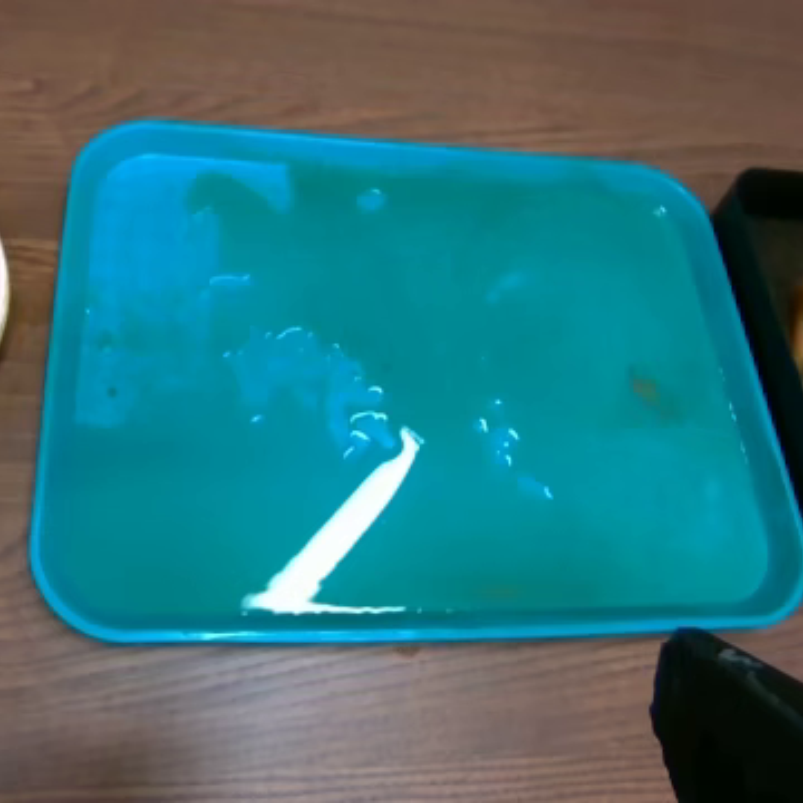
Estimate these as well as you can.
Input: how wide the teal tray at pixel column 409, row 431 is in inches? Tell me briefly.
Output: Something like 16.1 inches.
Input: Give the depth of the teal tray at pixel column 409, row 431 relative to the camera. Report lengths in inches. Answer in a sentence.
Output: The camera is 15.7 inches from the teal tray at pixel column 409, row 431.
